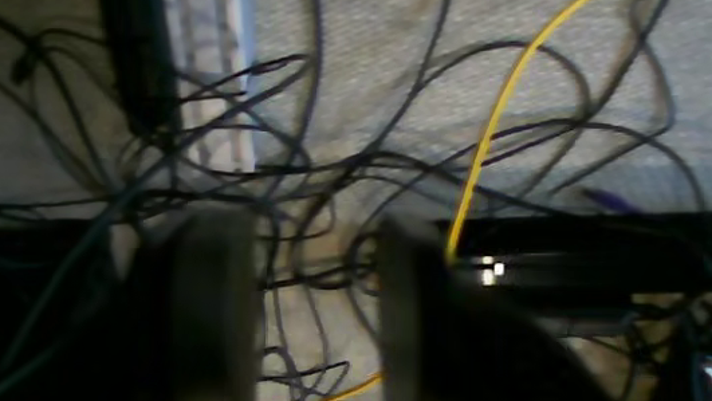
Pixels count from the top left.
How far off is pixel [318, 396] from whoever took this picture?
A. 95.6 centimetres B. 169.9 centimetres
A
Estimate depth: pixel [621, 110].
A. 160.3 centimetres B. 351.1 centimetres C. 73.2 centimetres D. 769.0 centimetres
C
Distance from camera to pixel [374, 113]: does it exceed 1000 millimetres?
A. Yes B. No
B
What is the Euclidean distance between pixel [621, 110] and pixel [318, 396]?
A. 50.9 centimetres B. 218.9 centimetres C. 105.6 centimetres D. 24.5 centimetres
A
